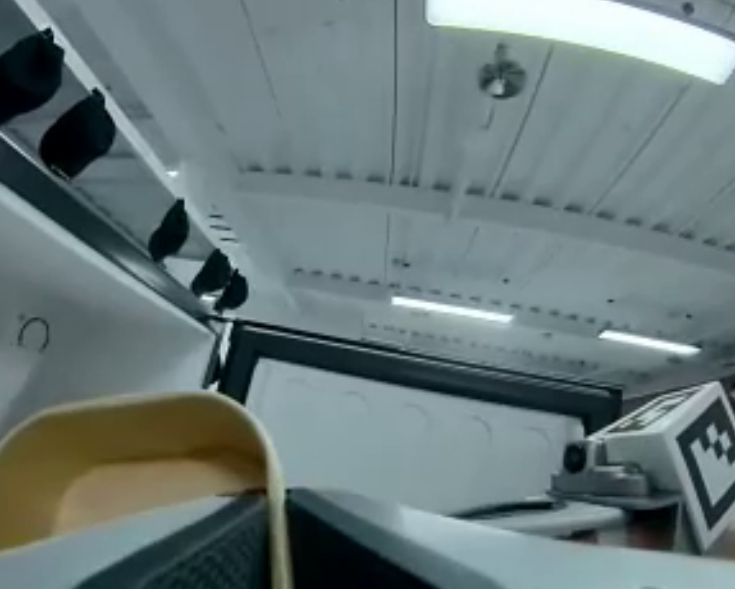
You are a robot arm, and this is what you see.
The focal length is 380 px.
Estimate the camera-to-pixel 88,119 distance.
~75 cm
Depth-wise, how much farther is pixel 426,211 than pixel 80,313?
~241 cm
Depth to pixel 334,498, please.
~10 cm
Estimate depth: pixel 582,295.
~393 cm
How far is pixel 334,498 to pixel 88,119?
~107 cm
